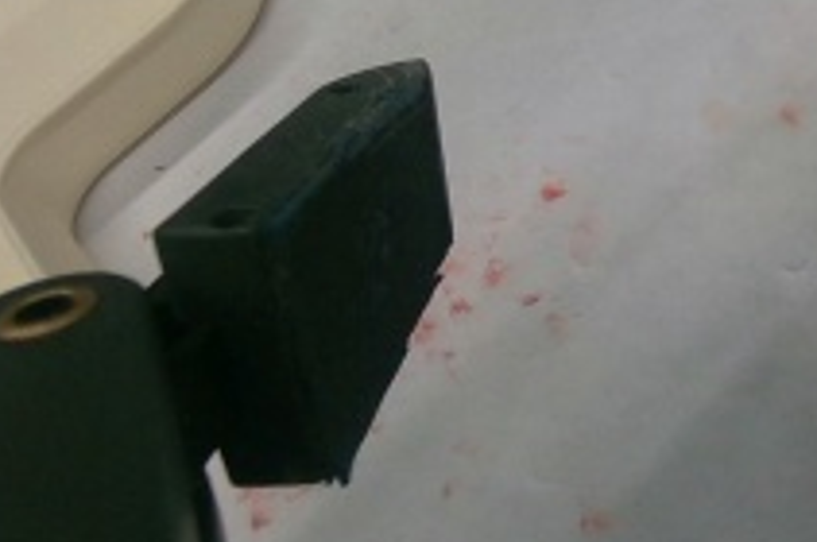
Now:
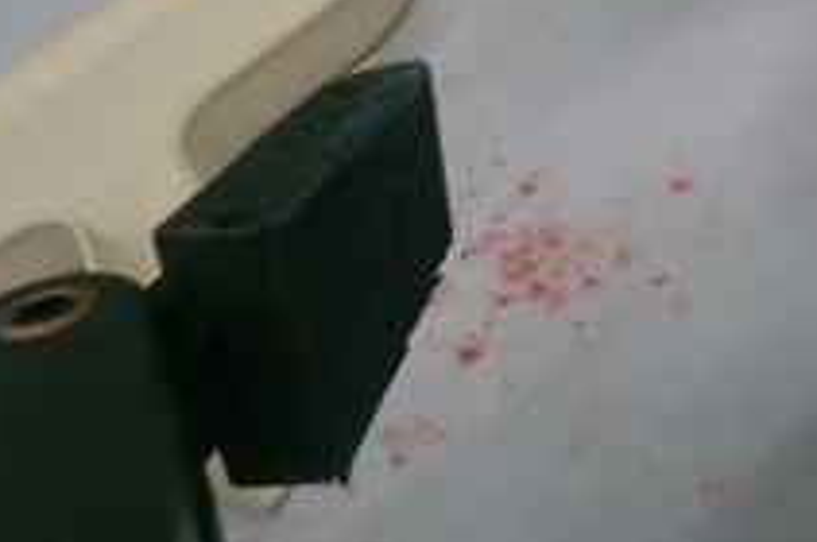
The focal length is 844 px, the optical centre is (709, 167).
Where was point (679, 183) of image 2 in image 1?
[551, 192]
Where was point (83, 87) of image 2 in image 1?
out of view
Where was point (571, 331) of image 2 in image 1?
[439, 362]
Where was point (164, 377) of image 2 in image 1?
on the gripper
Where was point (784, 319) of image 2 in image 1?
[661, 333]
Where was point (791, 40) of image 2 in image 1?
[666, 27]
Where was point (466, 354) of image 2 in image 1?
hidden
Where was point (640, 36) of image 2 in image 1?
[508, 33]
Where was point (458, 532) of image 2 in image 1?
out of view
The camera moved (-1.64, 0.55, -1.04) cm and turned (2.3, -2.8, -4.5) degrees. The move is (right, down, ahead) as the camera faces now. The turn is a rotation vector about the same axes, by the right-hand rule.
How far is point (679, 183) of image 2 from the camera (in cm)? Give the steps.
Match in image 1: (551, 192)
Lens distortion: small
With the camera's turn undone = (551, 192) rotated by (-2.3, 2.8, 4.5) degrees = (590, 215)
Parallax in x = 590 − 679 = -89 px
Pixels from centre = 590 − 709 = -119 px
Depth = (focal length × move right − pixels from centre × move ahead) ÷ parallax = (844 × (-1.64) − (-119) × (-1.04)) ÷ (-89) = (-1384.16 − 123.76) ÷ (-89) = -1507.92 ÷ (-89) = 16.9 cm
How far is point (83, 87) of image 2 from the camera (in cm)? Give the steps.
Match in image 1: out of view, so can't triangulate
Depth ≈ 22.5 cm
